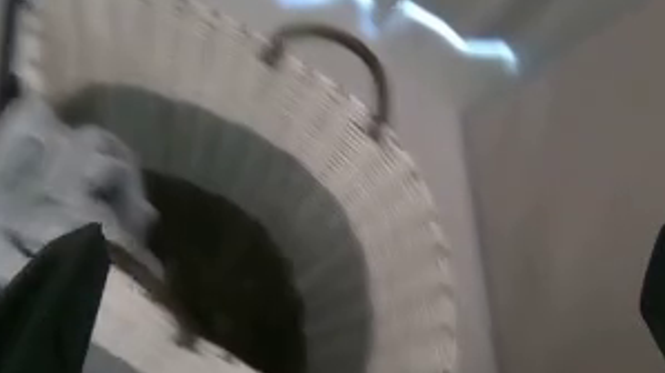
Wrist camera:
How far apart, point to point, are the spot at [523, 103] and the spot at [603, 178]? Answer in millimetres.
Approximately 274 millimetres
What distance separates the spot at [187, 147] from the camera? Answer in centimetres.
Approximately 90.6 centimetres
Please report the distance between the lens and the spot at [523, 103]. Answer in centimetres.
Approximately 143.2 centimetres
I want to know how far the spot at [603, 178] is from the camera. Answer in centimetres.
Approximately 121.6 centimetres
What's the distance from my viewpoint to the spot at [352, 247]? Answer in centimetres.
Approximately 86.3 centimetres
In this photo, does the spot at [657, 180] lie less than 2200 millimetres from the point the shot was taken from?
Yes
